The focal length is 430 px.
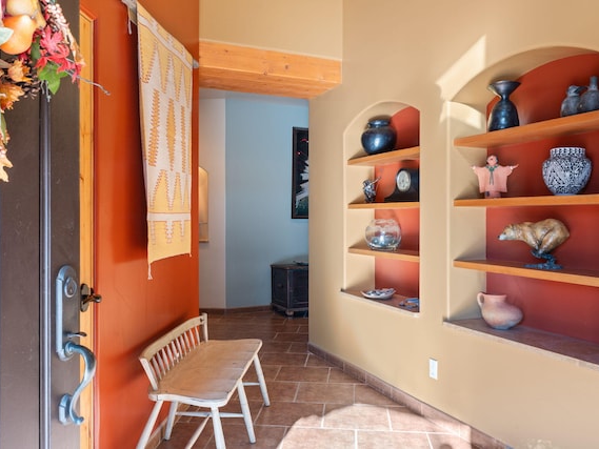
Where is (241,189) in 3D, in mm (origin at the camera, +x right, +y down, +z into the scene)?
(-795, -476, 5903)

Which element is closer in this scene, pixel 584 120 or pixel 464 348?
pixel 584 120

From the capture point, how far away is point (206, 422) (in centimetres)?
269

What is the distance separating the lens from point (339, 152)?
12.4 feet

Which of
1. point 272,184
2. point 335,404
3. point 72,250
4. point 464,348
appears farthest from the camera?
point 272,184

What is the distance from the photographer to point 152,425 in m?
2.07

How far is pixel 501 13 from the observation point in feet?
7.56

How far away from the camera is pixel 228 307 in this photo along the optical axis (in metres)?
5.84

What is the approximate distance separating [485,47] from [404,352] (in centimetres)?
202

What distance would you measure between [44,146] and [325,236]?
127 inches

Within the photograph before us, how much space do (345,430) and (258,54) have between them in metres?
2.79

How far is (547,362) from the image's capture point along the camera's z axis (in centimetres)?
208

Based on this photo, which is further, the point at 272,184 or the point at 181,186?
the point at 272,184

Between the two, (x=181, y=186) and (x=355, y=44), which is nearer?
(x=181, y=186)

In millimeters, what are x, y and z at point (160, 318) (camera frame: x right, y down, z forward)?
(-818, 552, 2532)

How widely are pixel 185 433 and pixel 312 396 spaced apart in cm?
96

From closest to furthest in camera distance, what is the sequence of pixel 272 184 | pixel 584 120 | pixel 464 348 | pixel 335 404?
1. pixel 584 120
2. pixel 464 348
3. pixel 335 404
4. pixel 272 184

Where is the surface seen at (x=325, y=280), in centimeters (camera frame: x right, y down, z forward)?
(24, 52, 400)

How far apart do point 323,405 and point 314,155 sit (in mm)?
2247

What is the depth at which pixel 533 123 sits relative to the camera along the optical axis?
2.34 m

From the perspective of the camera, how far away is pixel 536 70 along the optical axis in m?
2.44

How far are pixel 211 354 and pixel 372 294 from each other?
139cm

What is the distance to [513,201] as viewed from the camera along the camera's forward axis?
2.26 metres
